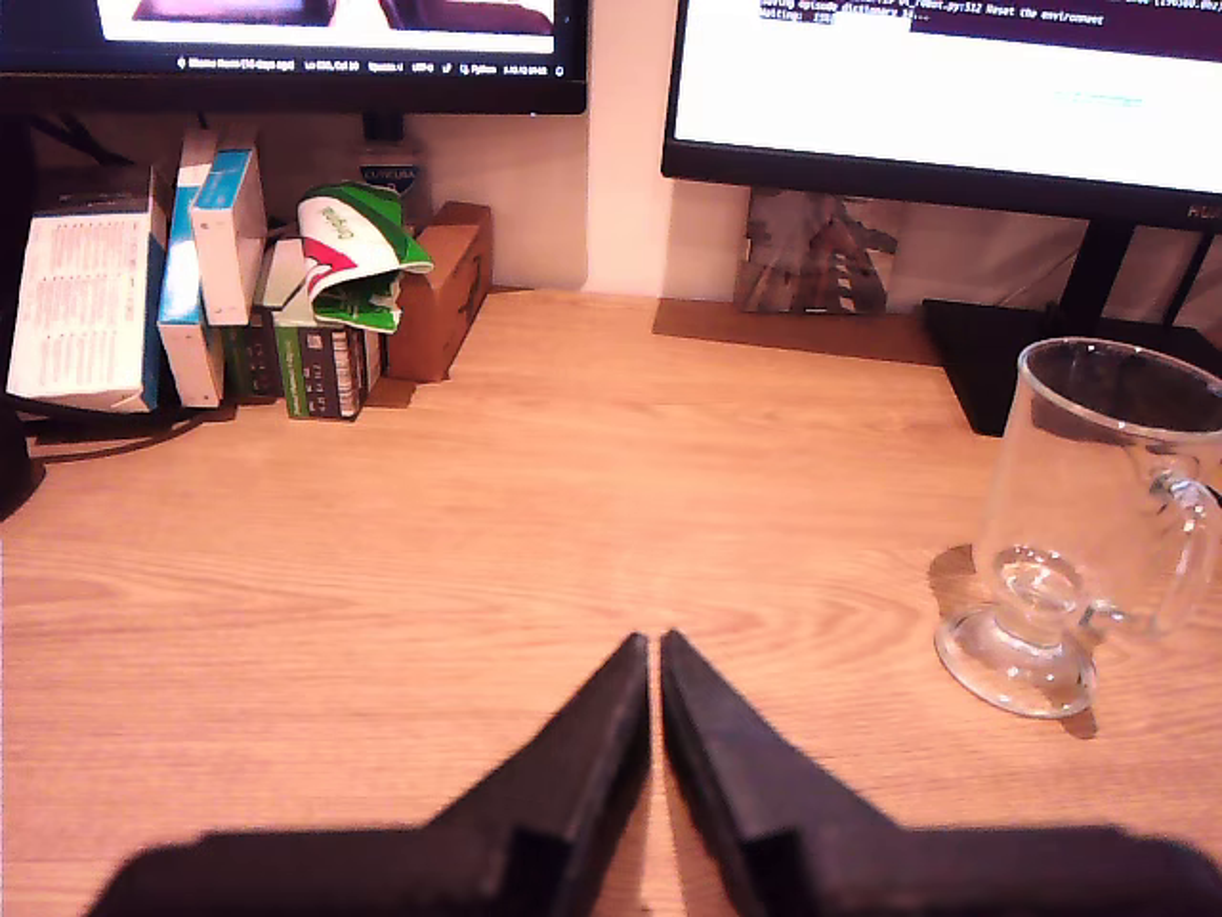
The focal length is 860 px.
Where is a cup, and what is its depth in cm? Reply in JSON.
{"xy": [1100, 533], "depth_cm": 24.8}
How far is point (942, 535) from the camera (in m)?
0.379
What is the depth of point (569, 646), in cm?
30.2
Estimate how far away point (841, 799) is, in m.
0.084
